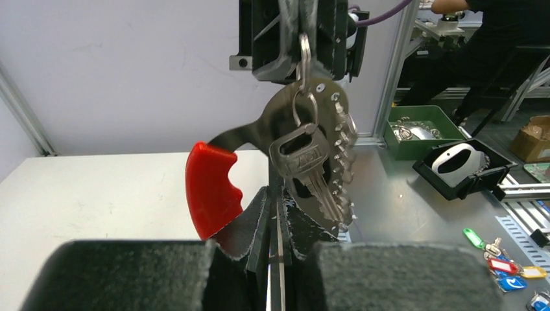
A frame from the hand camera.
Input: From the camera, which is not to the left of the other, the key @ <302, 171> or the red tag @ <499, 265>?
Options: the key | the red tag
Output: the red tag
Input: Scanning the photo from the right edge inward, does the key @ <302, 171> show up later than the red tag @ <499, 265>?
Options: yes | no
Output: yes
